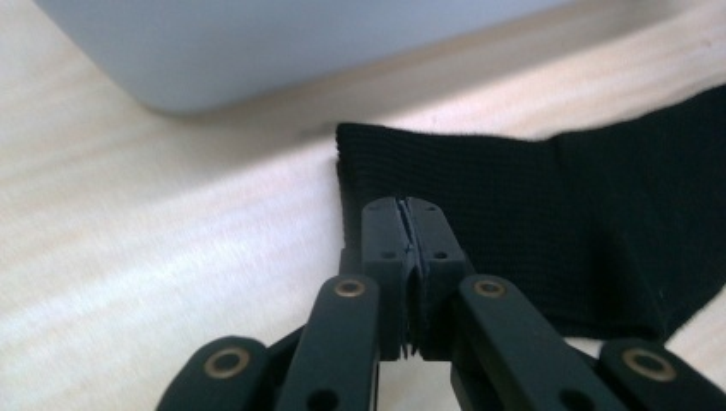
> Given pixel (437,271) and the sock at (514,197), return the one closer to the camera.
Pixel (437,271).
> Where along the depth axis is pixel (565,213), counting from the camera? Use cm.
15.2 cm.
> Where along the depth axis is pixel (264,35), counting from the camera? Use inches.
4.7 in.
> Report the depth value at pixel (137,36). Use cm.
10.5 cm.
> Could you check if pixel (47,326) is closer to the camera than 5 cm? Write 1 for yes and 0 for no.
0
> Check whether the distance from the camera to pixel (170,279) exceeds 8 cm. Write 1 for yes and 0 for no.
1
